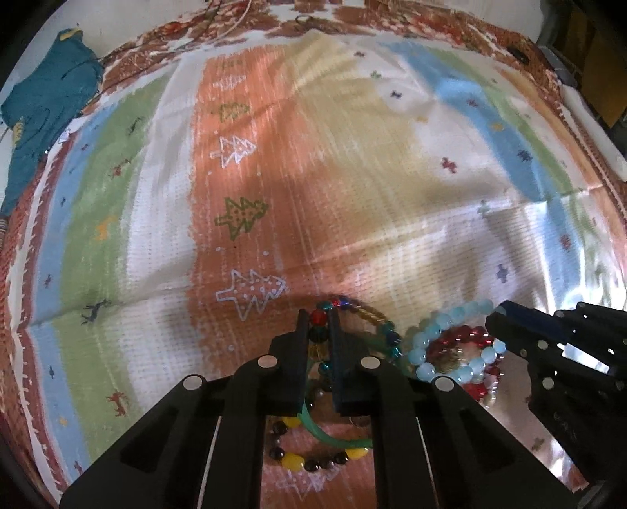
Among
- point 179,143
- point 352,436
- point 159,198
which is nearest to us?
point 352,436

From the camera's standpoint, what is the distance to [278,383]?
0.232 feet

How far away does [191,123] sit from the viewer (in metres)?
0.20

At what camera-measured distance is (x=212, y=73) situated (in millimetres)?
244

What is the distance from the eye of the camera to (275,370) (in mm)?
73

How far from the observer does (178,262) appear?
15.6cm

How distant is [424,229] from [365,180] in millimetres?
59

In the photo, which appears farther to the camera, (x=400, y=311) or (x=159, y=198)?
(x=159, y=198)

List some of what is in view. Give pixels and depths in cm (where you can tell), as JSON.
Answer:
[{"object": "teal garment", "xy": [43, 113]}, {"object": "yellow-and-dark bead bracelet", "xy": [292, 462]}, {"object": "multicolour bead bracelet", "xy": [385, 332]}, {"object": "striped patterned cloth", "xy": [352, 175], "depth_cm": 18.0}]

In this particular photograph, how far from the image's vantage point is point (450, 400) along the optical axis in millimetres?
55

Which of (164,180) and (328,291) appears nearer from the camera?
(328,291)

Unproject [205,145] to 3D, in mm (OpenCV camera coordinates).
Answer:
(-106, -107, 193)

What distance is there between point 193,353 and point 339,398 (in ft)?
0.36

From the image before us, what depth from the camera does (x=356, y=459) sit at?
0.12 meters

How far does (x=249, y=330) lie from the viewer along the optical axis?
14.0 centimetres

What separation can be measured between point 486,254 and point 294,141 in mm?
190

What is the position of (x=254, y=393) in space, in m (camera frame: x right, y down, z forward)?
(-0.019, 0.040, 0.061)

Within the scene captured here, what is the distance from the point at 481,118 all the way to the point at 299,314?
0.33 metres
